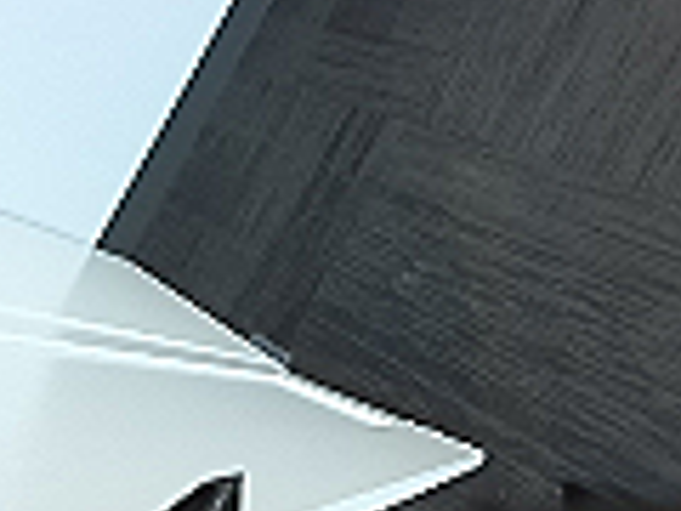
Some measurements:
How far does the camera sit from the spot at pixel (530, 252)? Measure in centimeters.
81.9cm.
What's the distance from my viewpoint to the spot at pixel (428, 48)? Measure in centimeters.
101.3cm.
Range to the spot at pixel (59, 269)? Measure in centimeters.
76.6cm.
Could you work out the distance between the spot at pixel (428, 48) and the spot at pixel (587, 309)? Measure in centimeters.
59.3cm.
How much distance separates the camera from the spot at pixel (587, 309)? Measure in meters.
0.762m.
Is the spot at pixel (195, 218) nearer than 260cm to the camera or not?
Yes.
